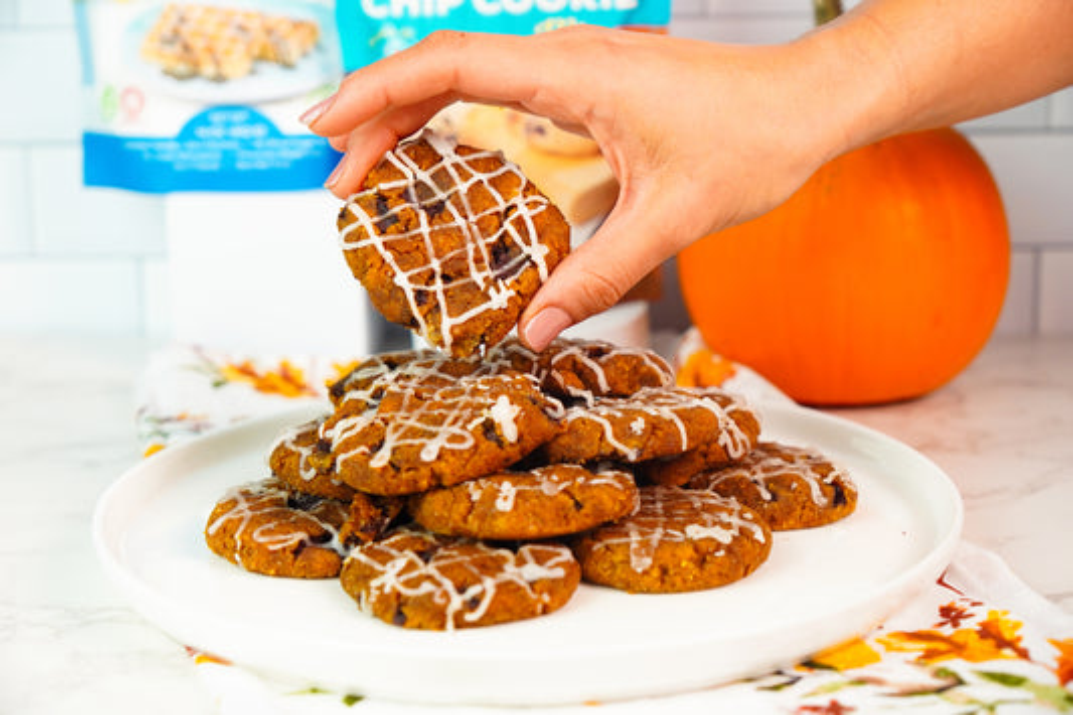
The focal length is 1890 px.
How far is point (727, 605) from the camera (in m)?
0.57
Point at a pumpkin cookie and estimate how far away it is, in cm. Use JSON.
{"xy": [457, 581], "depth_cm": 55.6}
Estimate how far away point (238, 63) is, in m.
0.83
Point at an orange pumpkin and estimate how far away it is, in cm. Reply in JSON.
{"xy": [860, 274], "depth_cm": 81.0}
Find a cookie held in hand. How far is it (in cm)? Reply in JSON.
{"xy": [451, 242], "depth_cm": 61.8}
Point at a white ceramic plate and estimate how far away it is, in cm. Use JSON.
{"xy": [542, 647], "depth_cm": 52.7}
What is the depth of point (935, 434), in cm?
80.4
